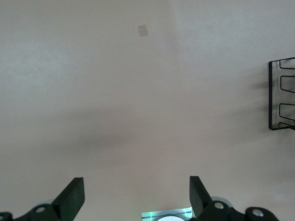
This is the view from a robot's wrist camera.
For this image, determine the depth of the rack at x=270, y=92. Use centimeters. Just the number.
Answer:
56.8
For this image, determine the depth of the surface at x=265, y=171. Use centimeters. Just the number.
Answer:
63.6
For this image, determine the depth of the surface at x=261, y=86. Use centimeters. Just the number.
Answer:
56.4
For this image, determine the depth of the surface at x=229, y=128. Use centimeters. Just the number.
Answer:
59.7
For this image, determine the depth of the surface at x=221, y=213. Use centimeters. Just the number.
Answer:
9.7
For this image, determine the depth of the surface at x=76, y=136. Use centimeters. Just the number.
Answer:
60.0
